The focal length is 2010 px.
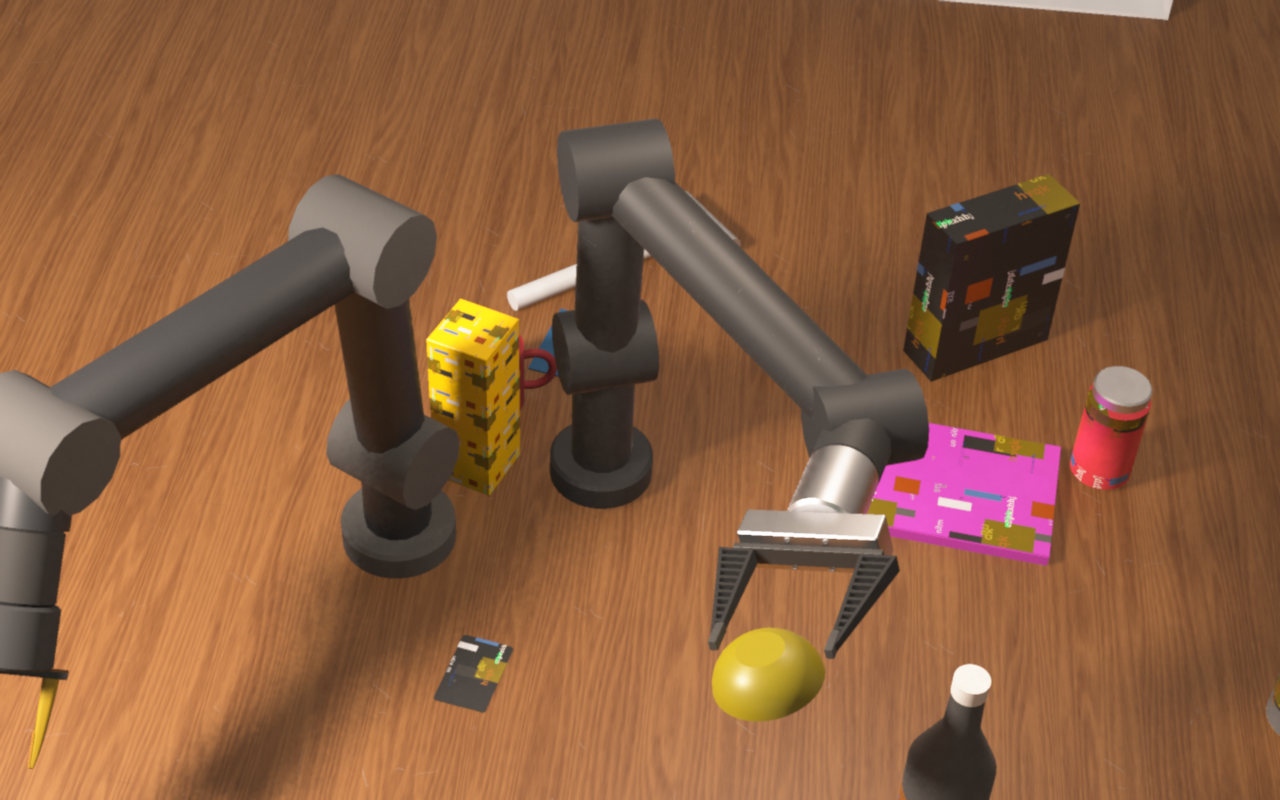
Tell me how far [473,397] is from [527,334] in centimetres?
29.4

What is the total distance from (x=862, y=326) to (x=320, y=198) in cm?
81.5

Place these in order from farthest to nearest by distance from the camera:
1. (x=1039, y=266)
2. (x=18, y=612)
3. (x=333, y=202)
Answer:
1. (x=1039, y=266)
2. (x=333, y=202)
3. (x=18, y=612)

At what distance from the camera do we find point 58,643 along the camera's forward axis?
6.582 feet

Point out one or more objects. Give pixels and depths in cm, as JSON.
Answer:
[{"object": "box", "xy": [989, 276], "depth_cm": 224.5}]

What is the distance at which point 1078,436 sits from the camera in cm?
219.1

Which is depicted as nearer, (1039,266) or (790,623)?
(790,623)

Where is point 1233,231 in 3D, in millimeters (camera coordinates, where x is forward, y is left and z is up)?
(2542, -749, 213)

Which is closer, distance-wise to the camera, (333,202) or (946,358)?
(333,202)

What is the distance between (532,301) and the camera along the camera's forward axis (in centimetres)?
238.1

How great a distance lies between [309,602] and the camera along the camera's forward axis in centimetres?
205.5

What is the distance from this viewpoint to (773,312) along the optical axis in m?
1.825

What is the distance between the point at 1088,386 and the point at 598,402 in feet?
2.014

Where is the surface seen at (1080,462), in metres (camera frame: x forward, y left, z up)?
(2.196, -0.480, -0.068)

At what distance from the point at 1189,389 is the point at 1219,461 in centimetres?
11.6

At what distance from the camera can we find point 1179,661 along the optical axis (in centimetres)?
204.0

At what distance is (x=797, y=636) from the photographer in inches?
63.60

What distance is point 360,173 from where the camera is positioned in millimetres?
2564
